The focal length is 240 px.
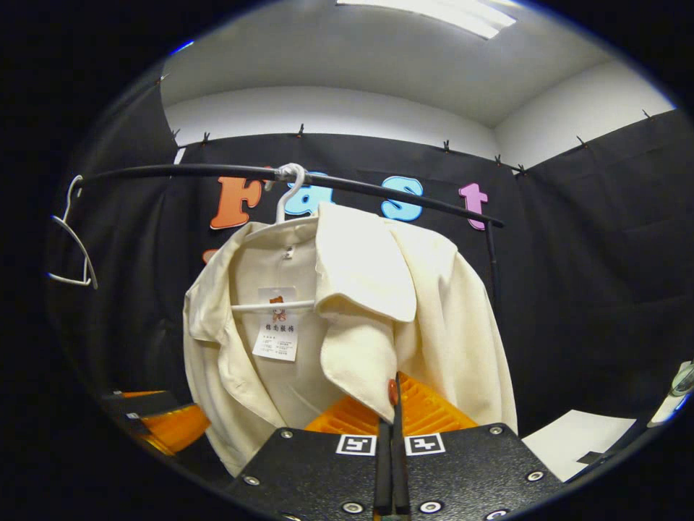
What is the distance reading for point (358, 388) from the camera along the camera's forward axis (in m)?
0.097

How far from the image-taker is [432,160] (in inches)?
42.95

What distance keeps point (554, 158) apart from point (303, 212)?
4.947 feet

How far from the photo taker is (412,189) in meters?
1.031

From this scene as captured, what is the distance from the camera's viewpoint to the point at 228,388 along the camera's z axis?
0.218m

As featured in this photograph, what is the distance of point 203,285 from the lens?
0.914ft

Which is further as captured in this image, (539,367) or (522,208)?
(522,208)

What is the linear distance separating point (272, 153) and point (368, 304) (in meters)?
1.138

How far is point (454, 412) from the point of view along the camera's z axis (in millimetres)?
76

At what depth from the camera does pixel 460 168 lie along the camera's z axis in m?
1.103

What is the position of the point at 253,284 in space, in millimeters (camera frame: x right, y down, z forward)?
(-122, 33, 281)

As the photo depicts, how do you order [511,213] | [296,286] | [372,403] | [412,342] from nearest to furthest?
1. [372,403]
2. [412,342]
3. [296,286]
4. [511,213]

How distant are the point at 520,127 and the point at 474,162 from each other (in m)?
1.379

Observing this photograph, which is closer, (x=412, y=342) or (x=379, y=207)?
(x=412, y=342)

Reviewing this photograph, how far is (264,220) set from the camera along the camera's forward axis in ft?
3.011

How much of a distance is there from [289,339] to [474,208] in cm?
118.0

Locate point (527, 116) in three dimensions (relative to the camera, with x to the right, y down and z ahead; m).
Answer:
(1.722, -1.738, 1.358)
